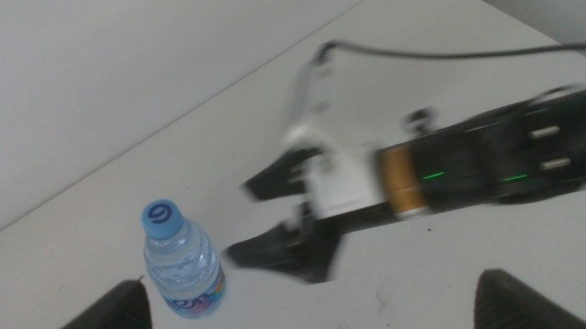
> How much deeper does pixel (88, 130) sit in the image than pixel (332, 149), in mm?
292
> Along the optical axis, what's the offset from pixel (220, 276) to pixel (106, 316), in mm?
-442
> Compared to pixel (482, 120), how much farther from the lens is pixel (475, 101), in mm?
363
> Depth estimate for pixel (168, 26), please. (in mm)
622
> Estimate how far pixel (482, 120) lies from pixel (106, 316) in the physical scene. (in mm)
289
